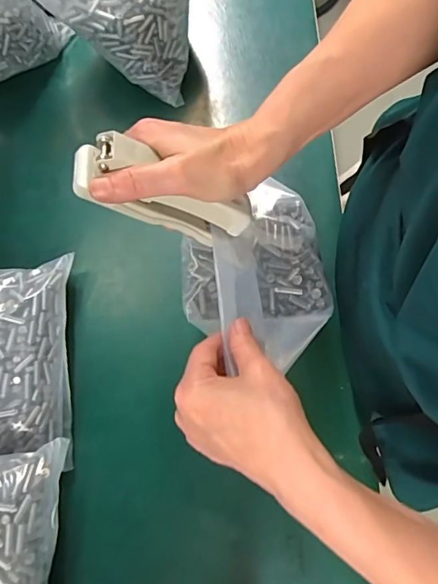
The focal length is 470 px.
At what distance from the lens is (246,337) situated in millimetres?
311

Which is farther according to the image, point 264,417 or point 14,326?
point 14,326

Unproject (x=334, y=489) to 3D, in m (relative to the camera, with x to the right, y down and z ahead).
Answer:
(0.058, 0.097, 0.232)

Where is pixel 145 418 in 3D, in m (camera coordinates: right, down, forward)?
(-0.067, 0.118, 0.452)

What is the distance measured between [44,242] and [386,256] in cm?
35.0

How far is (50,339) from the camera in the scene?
0.432 m

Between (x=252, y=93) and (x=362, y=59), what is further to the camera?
(x=252, y=93)

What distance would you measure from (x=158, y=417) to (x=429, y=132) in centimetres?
33.4

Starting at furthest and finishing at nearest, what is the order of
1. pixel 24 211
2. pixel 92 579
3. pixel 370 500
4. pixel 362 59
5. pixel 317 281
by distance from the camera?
pixel 24 211 > pixel 92 579 > pixel 317 281 > pixel 362 59 > pixel 370 500

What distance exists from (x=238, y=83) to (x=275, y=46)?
6.7cm

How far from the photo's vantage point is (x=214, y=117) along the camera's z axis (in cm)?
51.4

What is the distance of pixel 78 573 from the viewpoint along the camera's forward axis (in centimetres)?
40.7

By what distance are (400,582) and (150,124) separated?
28.4 centimetres

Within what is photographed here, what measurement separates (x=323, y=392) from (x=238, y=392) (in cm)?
18.1

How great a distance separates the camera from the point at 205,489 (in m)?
0.420

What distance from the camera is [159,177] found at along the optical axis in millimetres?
274

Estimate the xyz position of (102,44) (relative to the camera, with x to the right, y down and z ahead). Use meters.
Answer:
(-0.114, -0.246, 0.474)

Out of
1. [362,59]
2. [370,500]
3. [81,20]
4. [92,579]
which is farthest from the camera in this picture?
[81,20]

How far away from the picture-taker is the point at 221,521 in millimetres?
408

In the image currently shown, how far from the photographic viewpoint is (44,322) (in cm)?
43.0

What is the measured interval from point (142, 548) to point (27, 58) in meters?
0.496

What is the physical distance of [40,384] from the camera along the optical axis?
416 mm
